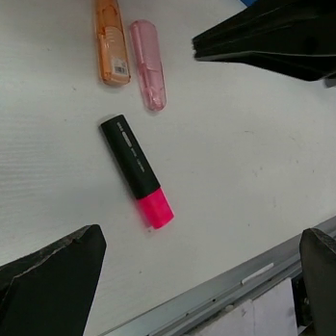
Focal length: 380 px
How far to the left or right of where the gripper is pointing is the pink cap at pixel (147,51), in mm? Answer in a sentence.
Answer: The left/right displacement of the pink cap at pixel (147,51) relative to the tool tip is 59 mm left.
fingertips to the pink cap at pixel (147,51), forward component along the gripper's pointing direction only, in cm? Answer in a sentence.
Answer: The approach depth from the fingertips to the pink cap at pixel (147,51) is about 24.6 cm.
